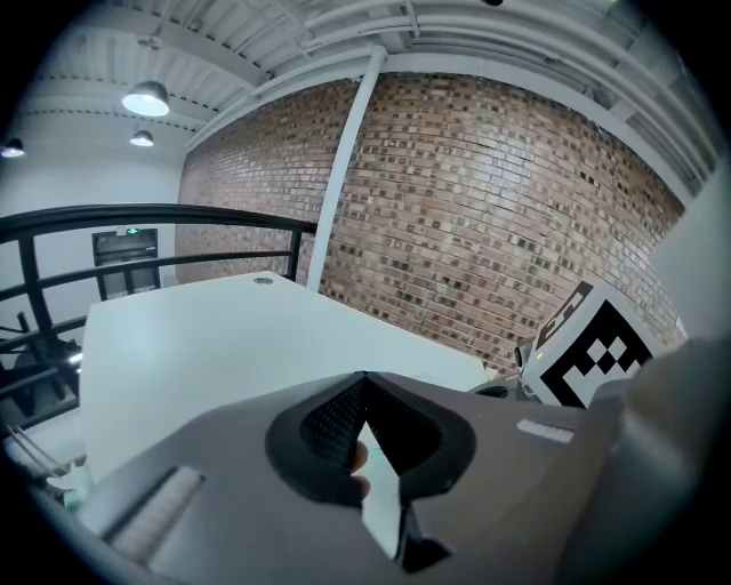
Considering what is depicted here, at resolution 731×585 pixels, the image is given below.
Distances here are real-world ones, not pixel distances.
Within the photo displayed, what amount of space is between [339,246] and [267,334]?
1009 millimetres

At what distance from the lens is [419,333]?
111.2 centimetres

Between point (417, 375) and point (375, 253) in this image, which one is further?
point (375, 253)

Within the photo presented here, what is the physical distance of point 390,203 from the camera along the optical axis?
3.404 feet

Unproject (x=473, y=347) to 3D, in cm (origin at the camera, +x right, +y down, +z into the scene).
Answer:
(70.6, 37.8, 98.4)

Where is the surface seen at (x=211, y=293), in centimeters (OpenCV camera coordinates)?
(-40.8, 0.9, 37.4)

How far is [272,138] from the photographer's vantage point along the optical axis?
1.312 m

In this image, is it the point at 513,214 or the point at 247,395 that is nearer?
the point at 247,395

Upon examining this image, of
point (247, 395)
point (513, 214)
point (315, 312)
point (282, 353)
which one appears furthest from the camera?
point (513, 214)

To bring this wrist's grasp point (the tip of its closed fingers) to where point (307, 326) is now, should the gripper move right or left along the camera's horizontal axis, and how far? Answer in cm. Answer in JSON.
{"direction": "left", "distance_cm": 13.7}

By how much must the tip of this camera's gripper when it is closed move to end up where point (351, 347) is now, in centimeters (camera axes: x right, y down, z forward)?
(-3.6, 6.7, 23.8)

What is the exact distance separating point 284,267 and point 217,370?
145.2 cm

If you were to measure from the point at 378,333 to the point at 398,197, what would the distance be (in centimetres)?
92.5

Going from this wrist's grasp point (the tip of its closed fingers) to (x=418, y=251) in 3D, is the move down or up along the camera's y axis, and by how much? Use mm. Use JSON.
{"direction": "up", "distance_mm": 288}

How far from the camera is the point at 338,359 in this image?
0.305 metres

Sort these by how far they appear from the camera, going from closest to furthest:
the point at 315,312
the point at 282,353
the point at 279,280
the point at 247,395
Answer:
the point at 247,395
the point at 282,353
the point at 315,312
the point at 279,280

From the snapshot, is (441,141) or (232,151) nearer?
(441,141)

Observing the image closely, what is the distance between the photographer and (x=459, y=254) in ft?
3.056

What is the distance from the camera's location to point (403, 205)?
1005 millimetres

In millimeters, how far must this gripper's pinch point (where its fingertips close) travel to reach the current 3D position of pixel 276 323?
313

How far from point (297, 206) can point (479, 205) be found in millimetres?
1337

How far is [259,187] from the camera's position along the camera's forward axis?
1471 mm

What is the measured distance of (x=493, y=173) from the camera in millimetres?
752

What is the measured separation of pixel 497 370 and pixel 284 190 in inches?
86.61

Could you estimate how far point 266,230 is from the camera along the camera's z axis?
1522 millimetres

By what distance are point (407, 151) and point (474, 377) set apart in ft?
4.077

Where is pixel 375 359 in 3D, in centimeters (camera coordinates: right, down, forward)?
(2.1, 13.9, 33.1)
